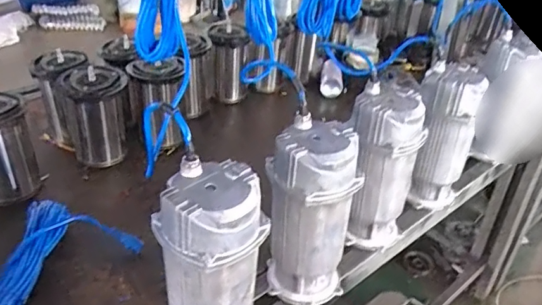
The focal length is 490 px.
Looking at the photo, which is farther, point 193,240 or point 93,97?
point 93,97

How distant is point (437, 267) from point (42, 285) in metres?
1.687

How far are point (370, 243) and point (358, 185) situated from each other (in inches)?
10.86

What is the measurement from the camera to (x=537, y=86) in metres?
1.183

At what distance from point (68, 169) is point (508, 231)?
1519 mm

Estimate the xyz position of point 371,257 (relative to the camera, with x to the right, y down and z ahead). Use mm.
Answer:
(194, 202, 940)

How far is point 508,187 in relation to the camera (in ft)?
5.616

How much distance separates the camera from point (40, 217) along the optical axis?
90.4 cm

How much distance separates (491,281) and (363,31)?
1.088 meters

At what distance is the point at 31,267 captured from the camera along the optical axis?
0.825 metres

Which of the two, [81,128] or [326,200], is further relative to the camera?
[81,128]

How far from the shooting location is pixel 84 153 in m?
1.157

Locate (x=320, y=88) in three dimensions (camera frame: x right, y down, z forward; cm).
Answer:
(15.2, -19.7, 151.4)

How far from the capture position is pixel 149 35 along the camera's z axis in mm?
915

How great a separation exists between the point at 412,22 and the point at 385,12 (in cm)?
18.9

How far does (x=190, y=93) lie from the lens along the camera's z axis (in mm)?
1330

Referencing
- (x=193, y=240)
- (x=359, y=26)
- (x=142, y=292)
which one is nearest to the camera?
(x=193, y=240)

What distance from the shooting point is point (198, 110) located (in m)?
1.421

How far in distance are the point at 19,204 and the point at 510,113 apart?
1.150 metres

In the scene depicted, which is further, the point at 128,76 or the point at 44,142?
the point at 44,142

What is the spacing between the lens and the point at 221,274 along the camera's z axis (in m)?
0.600

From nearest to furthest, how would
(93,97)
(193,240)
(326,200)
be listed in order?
(193,240), (326,200), (93,97)

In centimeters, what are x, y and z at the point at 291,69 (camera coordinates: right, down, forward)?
(6.6, -26.5, 156.7)
